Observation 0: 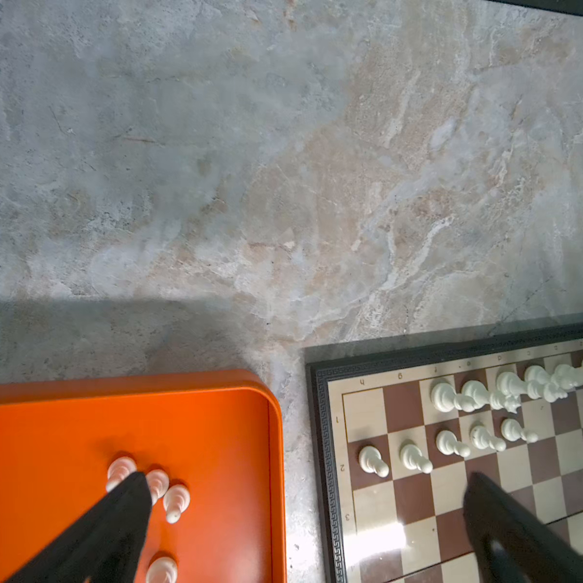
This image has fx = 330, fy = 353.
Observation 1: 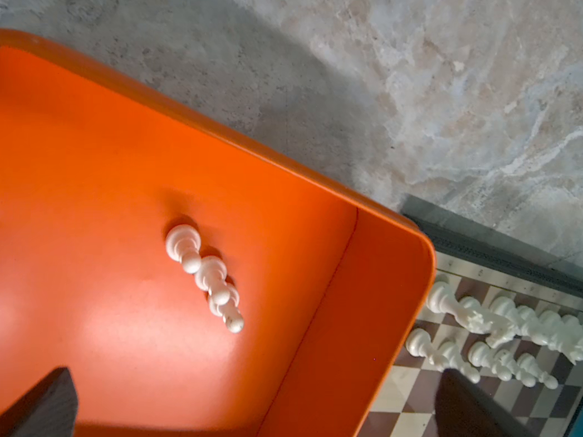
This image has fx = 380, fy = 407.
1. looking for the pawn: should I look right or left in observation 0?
right
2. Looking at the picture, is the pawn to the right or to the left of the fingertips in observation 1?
left
